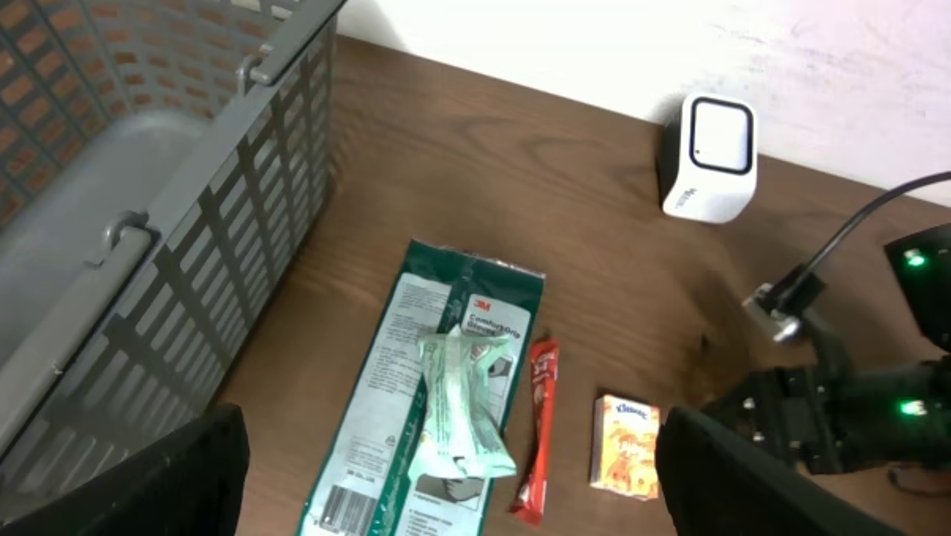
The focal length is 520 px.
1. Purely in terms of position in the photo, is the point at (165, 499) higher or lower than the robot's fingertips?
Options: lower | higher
lower
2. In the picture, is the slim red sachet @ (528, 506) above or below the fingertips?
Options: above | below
below
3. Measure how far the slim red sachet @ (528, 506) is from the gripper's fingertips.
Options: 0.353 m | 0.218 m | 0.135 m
0.353 m
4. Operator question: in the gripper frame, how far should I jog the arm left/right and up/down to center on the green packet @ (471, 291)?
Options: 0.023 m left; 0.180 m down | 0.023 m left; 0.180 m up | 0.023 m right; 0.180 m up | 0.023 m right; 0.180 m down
0.023 m right; 0.180 m down
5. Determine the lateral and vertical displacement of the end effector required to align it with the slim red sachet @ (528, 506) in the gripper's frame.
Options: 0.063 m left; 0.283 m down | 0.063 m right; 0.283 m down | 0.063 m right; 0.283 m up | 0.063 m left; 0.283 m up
0.063 m right; 0.283 m down
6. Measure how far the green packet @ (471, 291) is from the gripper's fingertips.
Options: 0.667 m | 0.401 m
0.401 m
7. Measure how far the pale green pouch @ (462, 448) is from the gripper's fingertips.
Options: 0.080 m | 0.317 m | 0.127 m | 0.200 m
0.317 m
